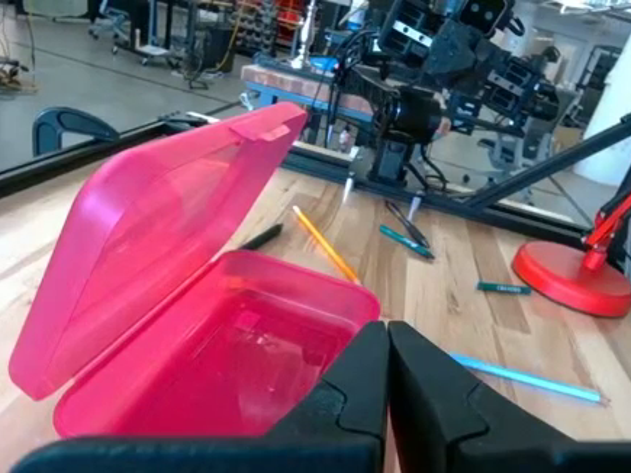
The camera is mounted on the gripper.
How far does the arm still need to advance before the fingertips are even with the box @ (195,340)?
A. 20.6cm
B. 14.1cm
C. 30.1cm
A.
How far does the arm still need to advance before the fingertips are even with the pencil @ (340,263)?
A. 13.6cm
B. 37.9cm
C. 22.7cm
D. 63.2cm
B.
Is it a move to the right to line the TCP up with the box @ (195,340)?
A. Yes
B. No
B.
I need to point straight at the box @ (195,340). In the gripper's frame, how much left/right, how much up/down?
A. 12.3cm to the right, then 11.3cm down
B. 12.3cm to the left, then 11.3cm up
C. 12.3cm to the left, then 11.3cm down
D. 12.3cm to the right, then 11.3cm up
C.
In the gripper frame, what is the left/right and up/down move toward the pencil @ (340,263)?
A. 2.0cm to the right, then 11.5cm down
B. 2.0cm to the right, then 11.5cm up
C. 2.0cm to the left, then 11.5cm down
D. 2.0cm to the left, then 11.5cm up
C.
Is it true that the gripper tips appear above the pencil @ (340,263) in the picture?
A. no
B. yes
A.
